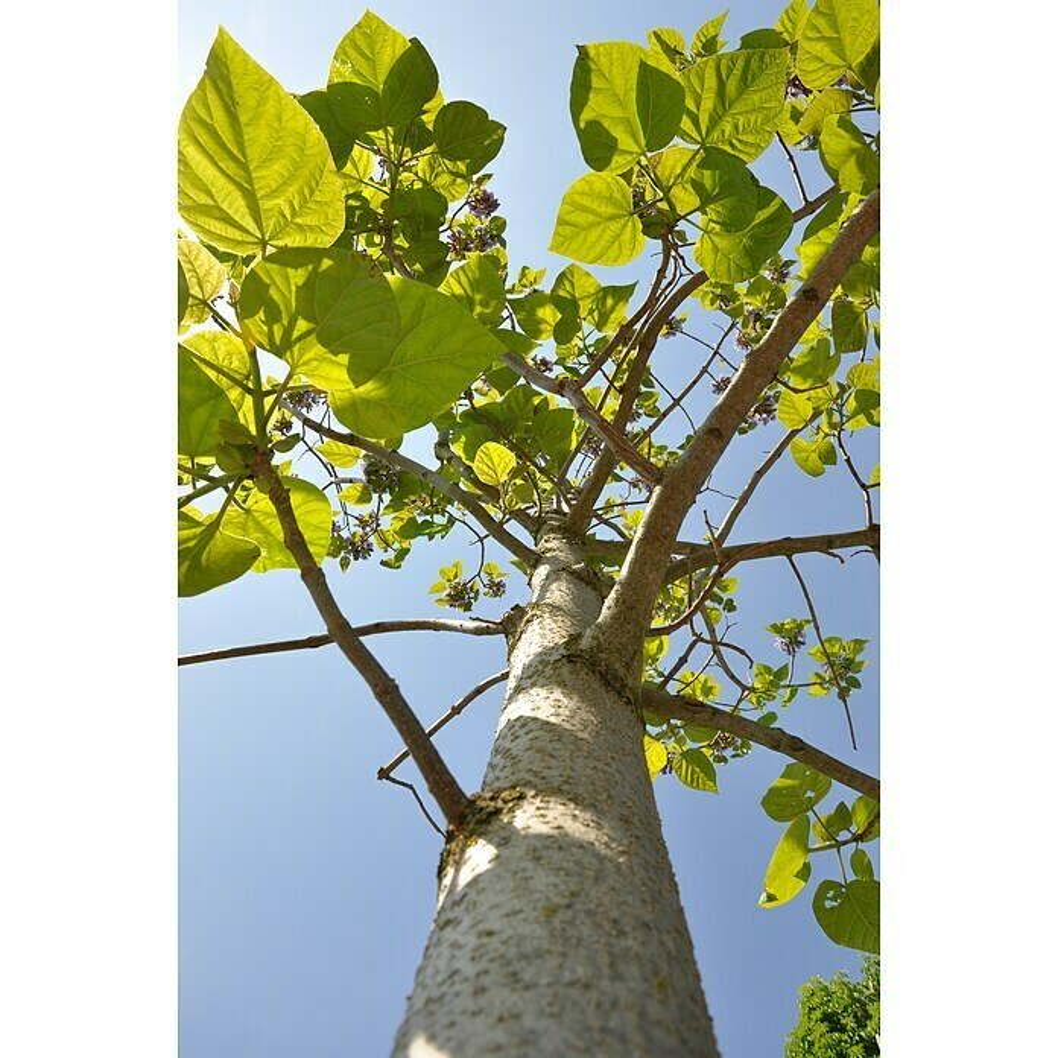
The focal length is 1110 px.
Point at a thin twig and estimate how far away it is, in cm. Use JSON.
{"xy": [357, 649], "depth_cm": 108.3}
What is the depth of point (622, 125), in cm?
156.6
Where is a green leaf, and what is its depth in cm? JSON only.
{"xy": [254, 161], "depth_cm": 117.8}
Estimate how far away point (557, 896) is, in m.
0.844
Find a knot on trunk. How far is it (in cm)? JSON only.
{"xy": [476, 821], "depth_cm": 97.5}
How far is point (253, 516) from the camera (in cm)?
147.8
